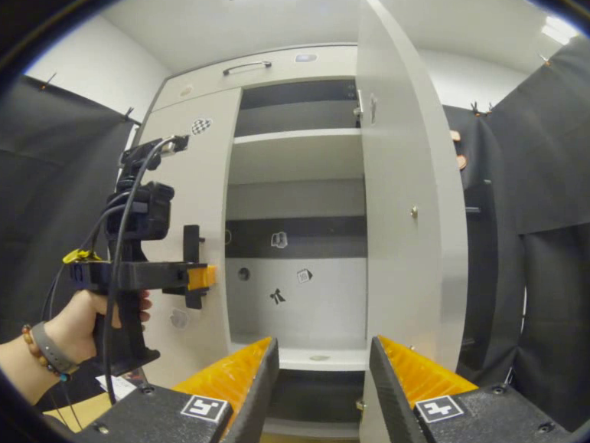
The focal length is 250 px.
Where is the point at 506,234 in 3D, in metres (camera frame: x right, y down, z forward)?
(0.872, 0.032, 0.741)

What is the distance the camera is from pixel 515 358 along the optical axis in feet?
1.985

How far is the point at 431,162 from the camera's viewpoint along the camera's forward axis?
0.105 metres

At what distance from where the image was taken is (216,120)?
0.433 meters

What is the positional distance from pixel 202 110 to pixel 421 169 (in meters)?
0.485

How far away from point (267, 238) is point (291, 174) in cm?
22.2

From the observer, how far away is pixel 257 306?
686 millimetres

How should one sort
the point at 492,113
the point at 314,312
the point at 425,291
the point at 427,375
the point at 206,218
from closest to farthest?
the point at 427,375, the point at 425,291, the point at 206,218, the point at 314,312, the point at 492,113

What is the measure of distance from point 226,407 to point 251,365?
0.148 ft

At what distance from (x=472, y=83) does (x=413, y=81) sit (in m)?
1.473

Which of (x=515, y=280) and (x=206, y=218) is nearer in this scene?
(x=206, y=218)

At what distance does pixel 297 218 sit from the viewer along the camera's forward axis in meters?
0.690

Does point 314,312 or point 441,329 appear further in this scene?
point 314,312

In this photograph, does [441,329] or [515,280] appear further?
[515,280]

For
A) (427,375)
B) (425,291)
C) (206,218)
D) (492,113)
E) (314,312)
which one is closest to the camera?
(427,375)

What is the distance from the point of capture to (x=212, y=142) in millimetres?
423

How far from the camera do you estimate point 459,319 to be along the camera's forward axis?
0.087 meters

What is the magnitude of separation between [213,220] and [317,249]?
35.2 cm

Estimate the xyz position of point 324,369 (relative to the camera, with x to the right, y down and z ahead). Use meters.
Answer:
(0.045, 0.290, 0.351)

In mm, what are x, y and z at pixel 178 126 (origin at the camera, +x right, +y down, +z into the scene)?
(-254, -237, 451)

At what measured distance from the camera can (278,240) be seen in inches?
27.40

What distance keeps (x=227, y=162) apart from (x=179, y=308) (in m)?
0.305

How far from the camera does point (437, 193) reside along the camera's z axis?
101mm
